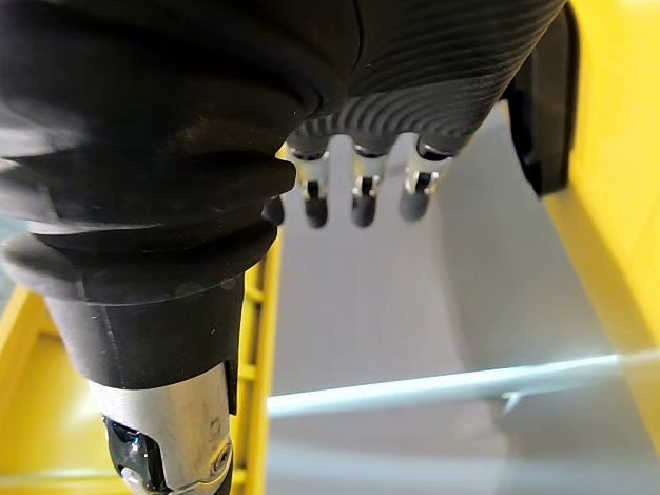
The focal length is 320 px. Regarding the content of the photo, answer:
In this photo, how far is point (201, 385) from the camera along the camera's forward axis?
0.07 metres

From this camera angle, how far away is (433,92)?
8.6 centimetres

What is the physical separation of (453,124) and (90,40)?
92 millimetres

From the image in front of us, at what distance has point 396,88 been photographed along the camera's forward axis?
0.271 feet

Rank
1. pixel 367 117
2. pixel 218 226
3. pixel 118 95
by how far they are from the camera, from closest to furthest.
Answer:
pixel 118 95 < pixel 218 226 < pixel 367 117

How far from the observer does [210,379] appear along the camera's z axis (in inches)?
2.95

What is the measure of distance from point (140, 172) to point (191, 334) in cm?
3.5

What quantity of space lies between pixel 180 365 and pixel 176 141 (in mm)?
47

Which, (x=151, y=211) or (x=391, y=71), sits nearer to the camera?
(x=151, y=211)

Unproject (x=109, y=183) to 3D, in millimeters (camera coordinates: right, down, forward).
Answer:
(-34, -10, 48)

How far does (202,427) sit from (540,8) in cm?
12.1

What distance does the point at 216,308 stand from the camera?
6.9 cm

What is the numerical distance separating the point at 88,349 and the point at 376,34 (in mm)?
86

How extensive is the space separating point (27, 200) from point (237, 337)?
0.164ft

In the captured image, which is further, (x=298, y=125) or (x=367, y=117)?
(x=367, y=117)

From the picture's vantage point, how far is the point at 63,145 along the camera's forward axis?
0.05 meters

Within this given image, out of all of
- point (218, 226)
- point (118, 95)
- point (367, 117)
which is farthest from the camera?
point (367, 117)

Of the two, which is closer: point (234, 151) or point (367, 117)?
point (234, 151)

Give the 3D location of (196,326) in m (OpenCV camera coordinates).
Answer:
(-0.028, 0.017, 0.067)

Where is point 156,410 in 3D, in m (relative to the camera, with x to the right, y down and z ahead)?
(-0.040, 0.037, 0.070)

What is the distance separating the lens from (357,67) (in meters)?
0.07

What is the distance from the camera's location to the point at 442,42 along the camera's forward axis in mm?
70

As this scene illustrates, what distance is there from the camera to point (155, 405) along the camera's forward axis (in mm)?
70
